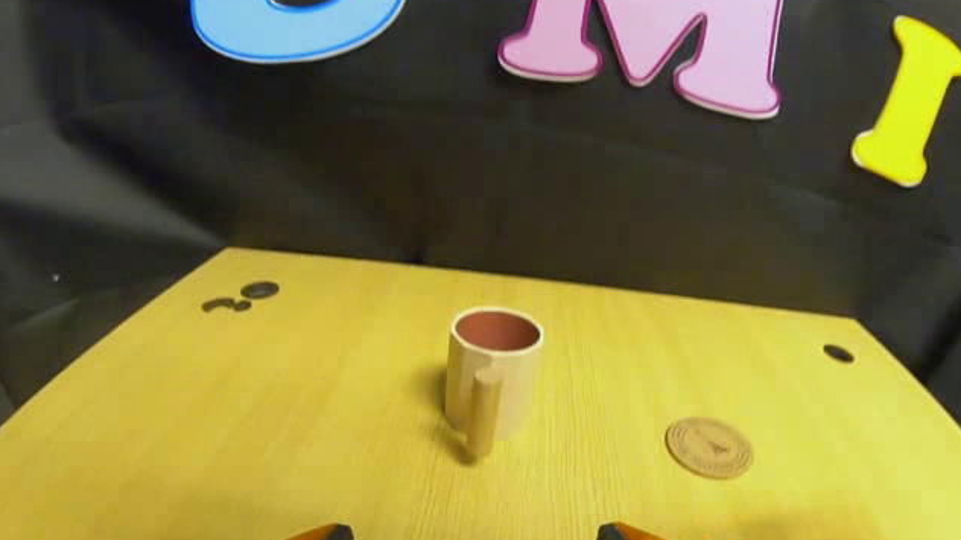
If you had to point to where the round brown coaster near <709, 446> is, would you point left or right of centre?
Right.
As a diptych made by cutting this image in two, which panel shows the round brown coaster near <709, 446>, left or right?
Right.
